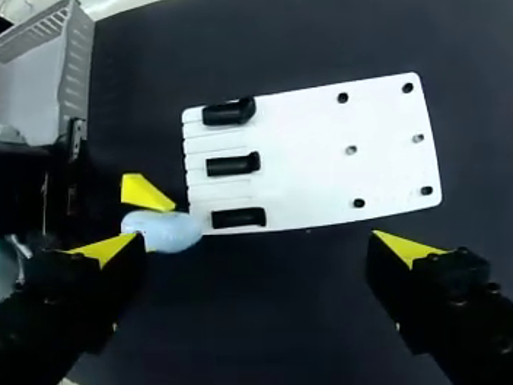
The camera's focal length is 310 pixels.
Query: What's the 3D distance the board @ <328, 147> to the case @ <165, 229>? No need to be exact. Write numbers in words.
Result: eight inches
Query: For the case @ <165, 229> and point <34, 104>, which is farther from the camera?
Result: point <34, 104>
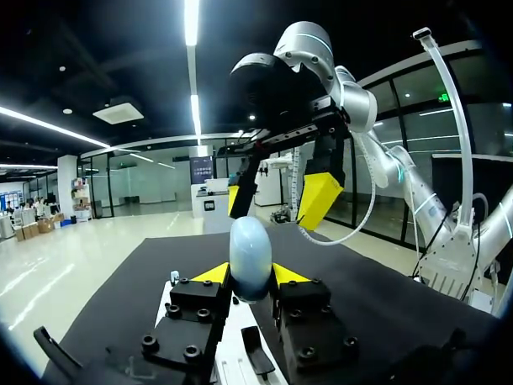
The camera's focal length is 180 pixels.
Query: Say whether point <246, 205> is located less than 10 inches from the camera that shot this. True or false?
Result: true
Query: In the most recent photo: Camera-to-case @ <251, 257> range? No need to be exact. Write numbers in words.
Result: four inches
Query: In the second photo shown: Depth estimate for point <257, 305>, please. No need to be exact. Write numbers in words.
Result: ten inches
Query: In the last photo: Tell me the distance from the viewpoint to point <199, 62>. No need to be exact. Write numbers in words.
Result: eighty-three inches
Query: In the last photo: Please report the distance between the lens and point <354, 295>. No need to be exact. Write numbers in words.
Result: ten inches
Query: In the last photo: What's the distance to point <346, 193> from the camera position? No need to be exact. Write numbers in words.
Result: one hundred eleven inches
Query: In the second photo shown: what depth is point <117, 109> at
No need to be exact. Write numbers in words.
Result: ninety-six inches
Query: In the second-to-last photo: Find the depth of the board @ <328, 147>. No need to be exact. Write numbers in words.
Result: thirteen inches
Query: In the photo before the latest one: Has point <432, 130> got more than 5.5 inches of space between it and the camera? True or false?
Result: true
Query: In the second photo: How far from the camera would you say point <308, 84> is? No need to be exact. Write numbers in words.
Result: six inches
